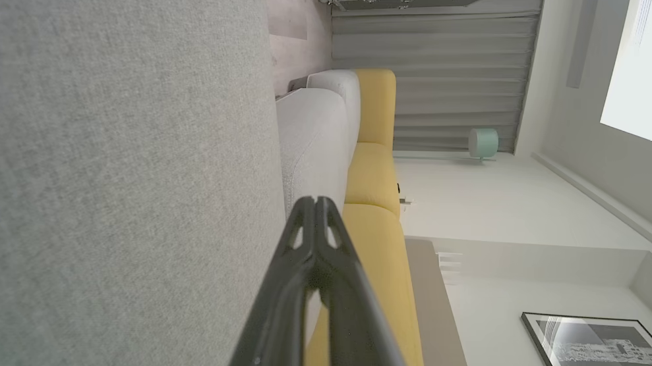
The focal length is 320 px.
Operator: How far off is the surface at (x=610, y=239) from whoever took this picture? (in feet) No need to be exact.
Robot: about 6 feet
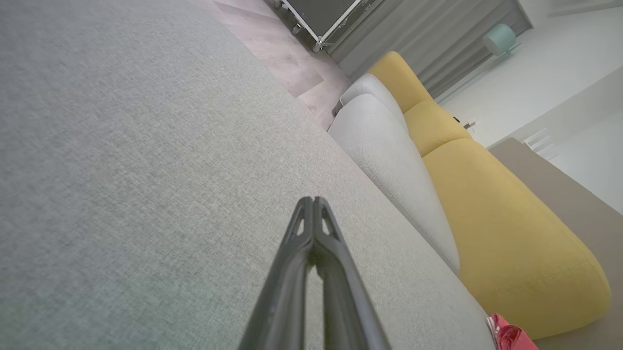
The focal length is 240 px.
Operator: How far off is the surface at (x=381, y=114) from whoever took this picture? (in feet) No need to be exact.
Robot: about 4 feet
